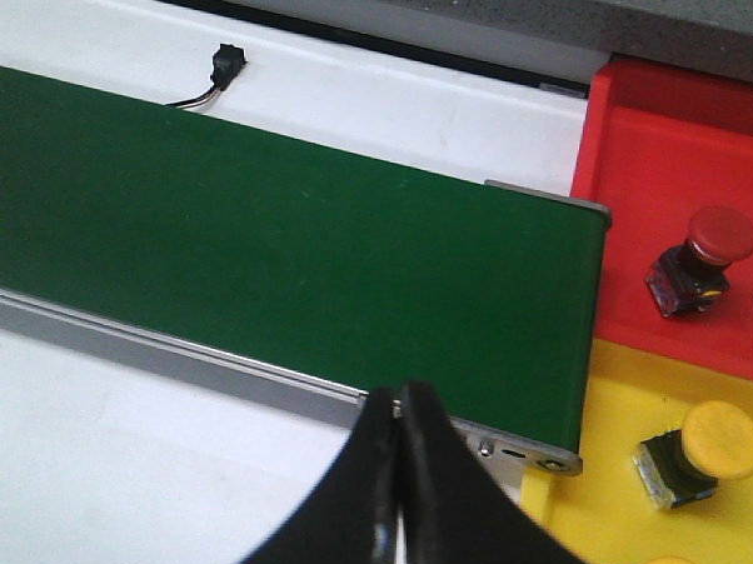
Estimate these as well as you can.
Tell me the along-axis distance from the gripper's tips to the yellow tray at (601, 493). No need to be exact.
=> 185 mm.
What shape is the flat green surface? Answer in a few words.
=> A long rectangle
Before grasping the yellow tray at (601, 493), what lateral and vertical alignment move is needed? No need to be exact.
=> Right: 111 mm, down: 171 mm.
What direction, left or right, puts the gripper in line with the red tray at (638, 168)?
=> Right.
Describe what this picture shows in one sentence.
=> A black gripper is over a white table that holds a long green conveyor-like surface, next to a red tray with a red-topped object and a yellow tray with yellow-topped objects.
how far left right up down to get on the yellow button at (707, 449)
No need to be exact.
=> Right: 140 mm, down: 110 mm.
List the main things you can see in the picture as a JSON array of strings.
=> ["green conveyor-like surface", "red tray", "yellow tray", "red-topped object", "yellow-topped objects", "black connector with wires", "black gripper", "white tabletop"]
